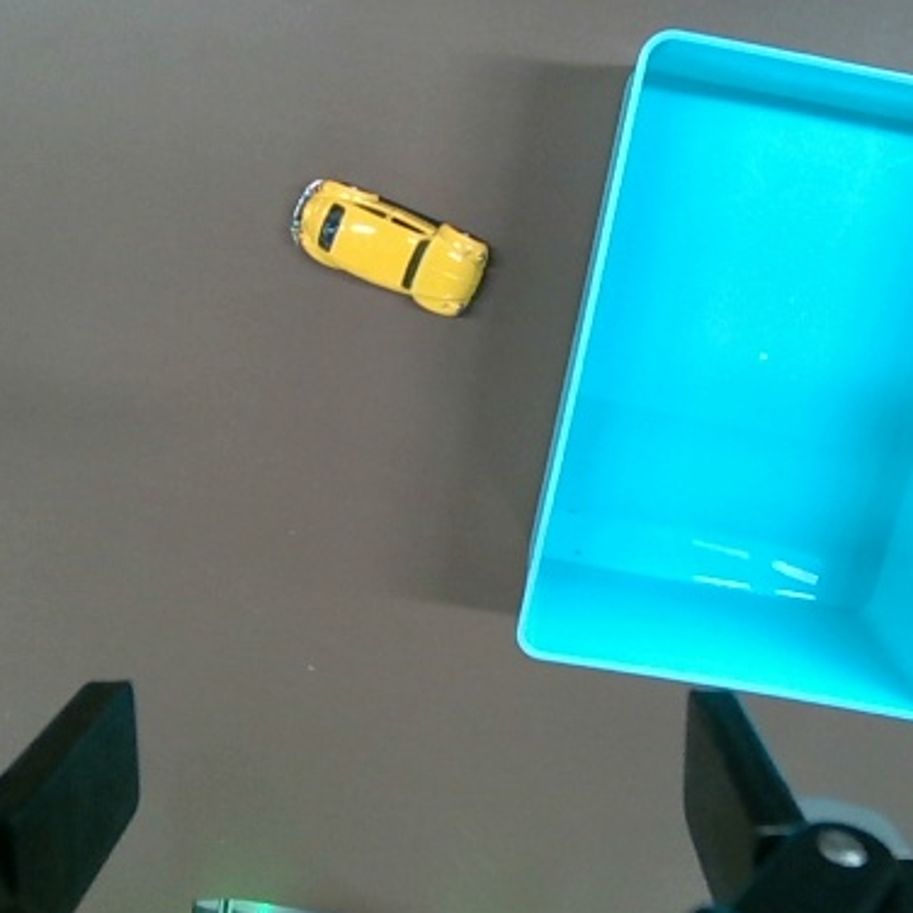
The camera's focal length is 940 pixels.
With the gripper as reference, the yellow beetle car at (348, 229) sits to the left.
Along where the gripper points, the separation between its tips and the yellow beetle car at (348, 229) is 36 centimeters.
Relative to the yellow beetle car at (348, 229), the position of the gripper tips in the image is lower.
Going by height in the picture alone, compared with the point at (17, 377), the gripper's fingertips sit lower.
